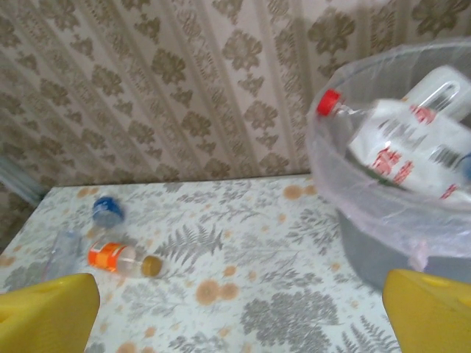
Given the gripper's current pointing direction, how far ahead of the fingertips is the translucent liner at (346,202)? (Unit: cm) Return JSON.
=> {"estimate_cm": 16.5}
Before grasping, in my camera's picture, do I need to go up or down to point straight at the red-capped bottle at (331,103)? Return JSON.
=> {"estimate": "up"}
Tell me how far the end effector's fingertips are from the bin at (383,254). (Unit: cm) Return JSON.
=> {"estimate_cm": 31.2}
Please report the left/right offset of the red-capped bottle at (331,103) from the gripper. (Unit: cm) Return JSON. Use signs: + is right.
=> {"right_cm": 10.3}
